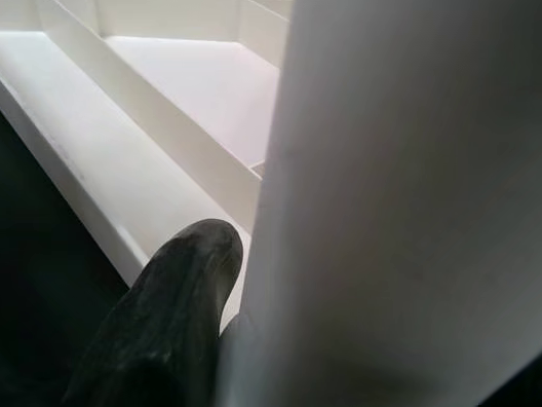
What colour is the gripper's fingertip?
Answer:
black
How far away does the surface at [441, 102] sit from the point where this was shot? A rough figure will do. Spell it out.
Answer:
Five centimetres.
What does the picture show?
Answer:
A close-up view of a dark, rounded gripper finger beside a large, blurry grey surface, with a white structure with raised edges behind.
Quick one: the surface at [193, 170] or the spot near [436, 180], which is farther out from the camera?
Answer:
The surface at [193, 170].
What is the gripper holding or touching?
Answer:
possibly the large grey object beside it, but it's unclear
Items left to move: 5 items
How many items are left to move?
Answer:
5 items
